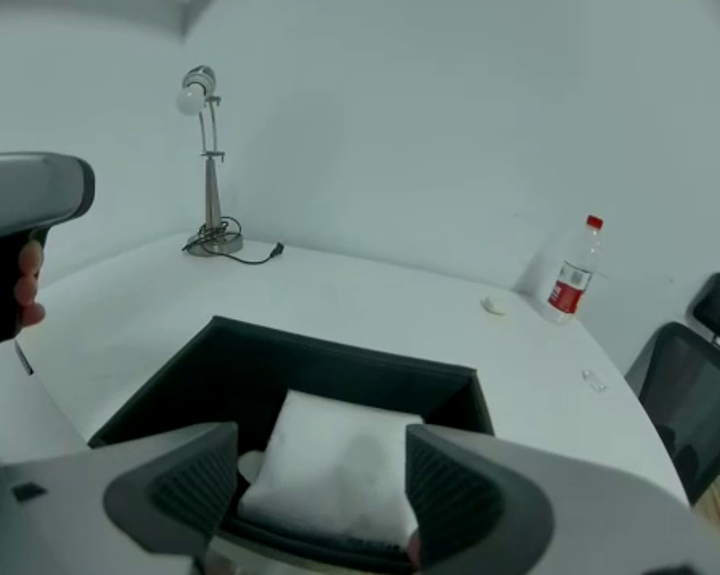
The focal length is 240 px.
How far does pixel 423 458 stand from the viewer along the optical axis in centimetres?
7.6

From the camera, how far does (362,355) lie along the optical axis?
0.169 meters

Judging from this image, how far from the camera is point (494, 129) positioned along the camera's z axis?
0.471 metres

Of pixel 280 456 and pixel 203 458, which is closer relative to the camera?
pixel 203 458

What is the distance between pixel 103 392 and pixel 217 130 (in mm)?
745

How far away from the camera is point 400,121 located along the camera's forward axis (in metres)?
0.509

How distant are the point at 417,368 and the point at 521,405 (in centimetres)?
21.7

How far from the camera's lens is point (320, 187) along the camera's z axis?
0.606m

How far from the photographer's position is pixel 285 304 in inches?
15.53

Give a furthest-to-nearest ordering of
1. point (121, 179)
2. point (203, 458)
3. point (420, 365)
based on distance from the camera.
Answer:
point (121, 179)
point (420, 365)
point (203, 458)

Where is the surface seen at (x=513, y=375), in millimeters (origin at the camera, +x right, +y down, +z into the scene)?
(225, 121, 320)

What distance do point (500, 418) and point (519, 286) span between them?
17.75 inches

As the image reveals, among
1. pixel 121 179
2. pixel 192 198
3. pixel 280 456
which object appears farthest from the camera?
pixel 192 198

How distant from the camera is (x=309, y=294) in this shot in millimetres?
434

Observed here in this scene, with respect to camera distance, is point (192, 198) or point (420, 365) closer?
point (420, 365)

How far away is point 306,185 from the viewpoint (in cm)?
61.1

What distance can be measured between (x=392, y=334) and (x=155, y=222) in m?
0.815

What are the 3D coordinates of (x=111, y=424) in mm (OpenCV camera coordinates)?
(-147, 83, 85)

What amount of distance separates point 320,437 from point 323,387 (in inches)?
2.07

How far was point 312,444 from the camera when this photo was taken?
128mm

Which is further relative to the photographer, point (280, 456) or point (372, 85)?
point (372, 85)

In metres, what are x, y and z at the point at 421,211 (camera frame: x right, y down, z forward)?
(0.151, -0.182, 0.579)

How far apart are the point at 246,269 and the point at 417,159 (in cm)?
46.2
